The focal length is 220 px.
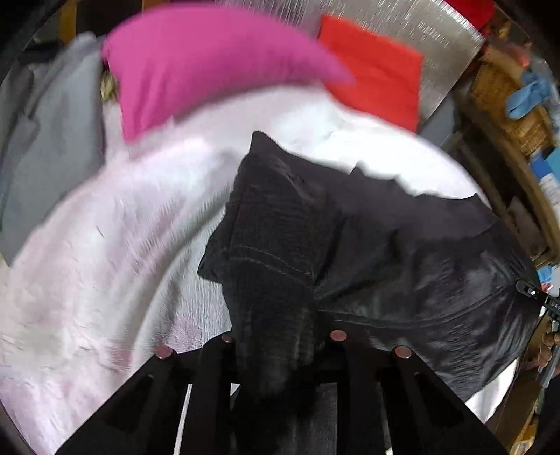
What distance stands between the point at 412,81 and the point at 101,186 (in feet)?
2.81

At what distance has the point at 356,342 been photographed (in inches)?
2.94

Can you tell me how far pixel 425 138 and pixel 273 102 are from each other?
90.4 cm

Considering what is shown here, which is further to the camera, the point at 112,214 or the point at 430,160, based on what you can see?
the point at 430,160

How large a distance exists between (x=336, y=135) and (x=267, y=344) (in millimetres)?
410

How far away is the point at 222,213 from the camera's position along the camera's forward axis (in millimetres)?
245

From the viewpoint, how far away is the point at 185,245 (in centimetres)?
21.2

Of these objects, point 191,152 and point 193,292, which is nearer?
point 193,292

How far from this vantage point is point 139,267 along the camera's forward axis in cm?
18.8

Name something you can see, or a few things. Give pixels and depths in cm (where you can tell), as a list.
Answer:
- black garment [402,265]: 23.6 cm
- pale bedspread [91,265]
- pink pillow [210,60]

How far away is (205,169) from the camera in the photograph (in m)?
0.28

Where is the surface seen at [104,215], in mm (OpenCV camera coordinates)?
(-227, -31, 208)

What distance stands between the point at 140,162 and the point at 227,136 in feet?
0.45

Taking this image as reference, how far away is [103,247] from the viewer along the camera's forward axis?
18.9 centimetres

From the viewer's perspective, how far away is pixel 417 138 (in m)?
0.55

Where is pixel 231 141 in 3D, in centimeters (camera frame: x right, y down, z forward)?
(-7.0, -14.2, 28.4)

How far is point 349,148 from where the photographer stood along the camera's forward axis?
1.237 feet

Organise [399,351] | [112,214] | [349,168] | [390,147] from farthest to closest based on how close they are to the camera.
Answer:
[390,147], [349,168], [112,214], [399,351]
